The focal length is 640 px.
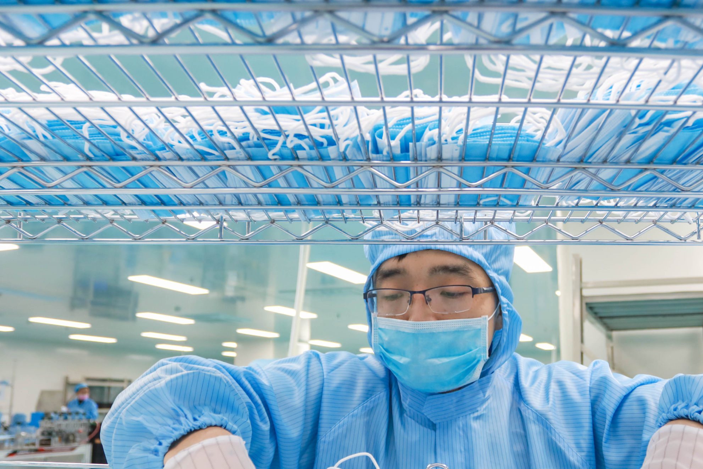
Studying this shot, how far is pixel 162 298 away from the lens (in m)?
8.80

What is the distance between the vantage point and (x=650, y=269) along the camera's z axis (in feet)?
10.5

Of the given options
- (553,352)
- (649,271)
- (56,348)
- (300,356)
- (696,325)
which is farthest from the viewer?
(56,348)

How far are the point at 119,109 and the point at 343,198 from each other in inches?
15.0

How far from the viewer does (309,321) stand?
6099mm

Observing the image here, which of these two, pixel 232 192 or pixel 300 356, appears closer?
pixel 232 192

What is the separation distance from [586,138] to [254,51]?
20.7 inches

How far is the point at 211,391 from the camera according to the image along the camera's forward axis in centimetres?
113

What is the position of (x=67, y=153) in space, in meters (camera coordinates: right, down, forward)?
(-0.42, -0.12, 1.06)

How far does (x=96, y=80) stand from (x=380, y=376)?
2.77ft

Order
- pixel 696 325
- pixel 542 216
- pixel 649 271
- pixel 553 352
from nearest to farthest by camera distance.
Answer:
pixel 542 216 < pixel 649 271 < pixel 696 325 < pixel 553 352

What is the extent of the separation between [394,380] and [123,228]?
0.67 m

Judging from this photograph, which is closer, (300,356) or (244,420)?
(244,420)

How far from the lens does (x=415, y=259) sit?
1418 mm

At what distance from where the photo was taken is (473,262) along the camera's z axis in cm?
142

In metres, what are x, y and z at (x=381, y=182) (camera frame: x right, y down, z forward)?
(0.06, -0.08, 1.08)

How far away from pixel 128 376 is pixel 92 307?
13.4 feet

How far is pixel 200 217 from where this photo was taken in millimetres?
1345

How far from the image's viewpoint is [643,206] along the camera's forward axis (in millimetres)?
1107

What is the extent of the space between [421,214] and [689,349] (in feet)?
14.1

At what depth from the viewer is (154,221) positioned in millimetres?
1392

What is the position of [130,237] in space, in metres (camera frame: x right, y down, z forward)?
(-0.41, 0.01, 1.31)
